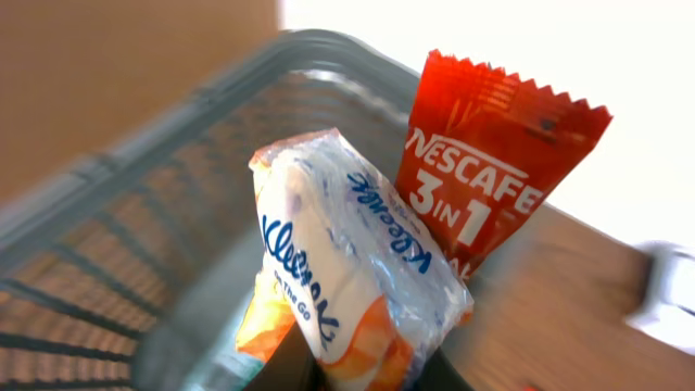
Along the camera's viewing axis, the surface at column 32, row 254 is 26.0 centimetres out.
Along the camera's viewing axis, the surface at column 1, row 241 is 23.7 centimetres out.
Along the camera's viewing axis, the surface at column 11, row 175 is 46.1 centimetres out.
Along the camera's viewing axis, the surface at column 471, row 25 is 49.5 centimetres out.
Along the camera's viewing axis, the surface at column 156, row 144 is 29.9 centimetres out.
Along the camera's viewing axis, the surface at column 160, row 84 is 57.3 centimetres out.
The camera's distance to the surface at column 424, row 183 comes out to 8.7 centimetres.
The vector from the surface at column 160, row 84 to the surface at column 1, row 241 has a length of 40.5 centimetres.
